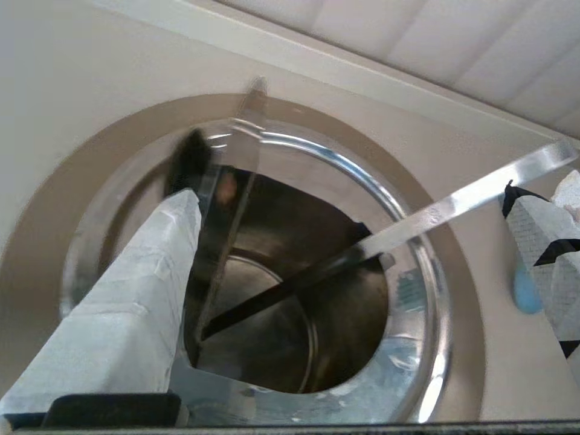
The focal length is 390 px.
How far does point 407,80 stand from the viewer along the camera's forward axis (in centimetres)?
34.2

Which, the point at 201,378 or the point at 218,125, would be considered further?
the point at 218,125

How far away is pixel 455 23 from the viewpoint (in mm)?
318

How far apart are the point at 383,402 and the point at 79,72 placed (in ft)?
0.95

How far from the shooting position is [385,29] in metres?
0.33

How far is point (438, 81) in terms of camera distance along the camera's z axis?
0.37 m

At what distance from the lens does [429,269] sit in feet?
0.97

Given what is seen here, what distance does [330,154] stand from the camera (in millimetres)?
300

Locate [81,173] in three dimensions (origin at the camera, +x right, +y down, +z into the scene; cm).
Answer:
(-12.0, -2.5, 23.6)

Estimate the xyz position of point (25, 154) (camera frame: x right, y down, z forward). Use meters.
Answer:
(-0.150, -0.036, 0.234)

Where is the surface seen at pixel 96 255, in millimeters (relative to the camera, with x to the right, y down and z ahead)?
(-104, 21, 221)

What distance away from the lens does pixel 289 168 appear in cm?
28.8

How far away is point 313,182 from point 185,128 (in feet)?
0.32

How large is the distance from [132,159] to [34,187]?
0.05m

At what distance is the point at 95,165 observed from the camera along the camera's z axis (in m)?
0.24

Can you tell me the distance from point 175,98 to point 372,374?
0.23 metres

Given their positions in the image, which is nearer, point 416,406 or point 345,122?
point 416,406

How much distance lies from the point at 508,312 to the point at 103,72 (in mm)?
362

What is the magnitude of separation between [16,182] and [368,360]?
0.23m

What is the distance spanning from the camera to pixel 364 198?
0.980 feet

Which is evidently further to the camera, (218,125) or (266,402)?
(218,125)
